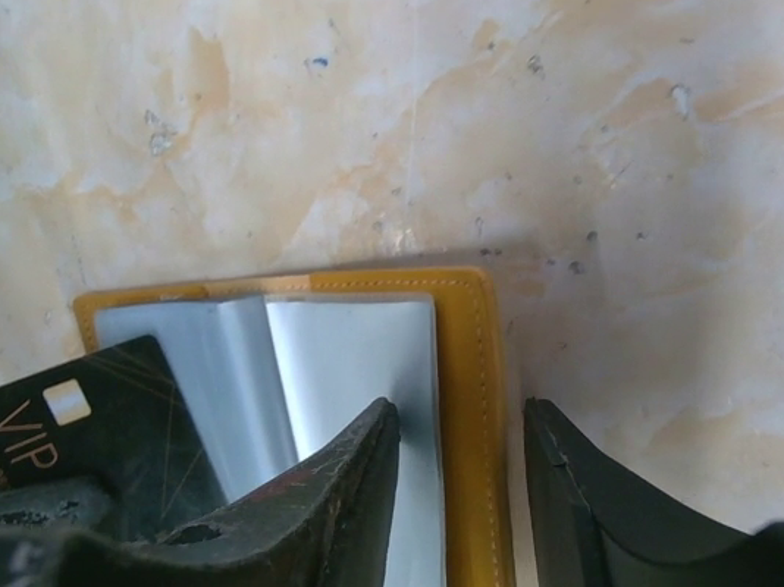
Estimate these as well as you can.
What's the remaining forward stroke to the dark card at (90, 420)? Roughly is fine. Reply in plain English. 15 mm from the fingertips.
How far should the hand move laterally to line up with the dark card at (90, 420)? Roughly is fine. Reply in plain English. Probably 109 mm left.
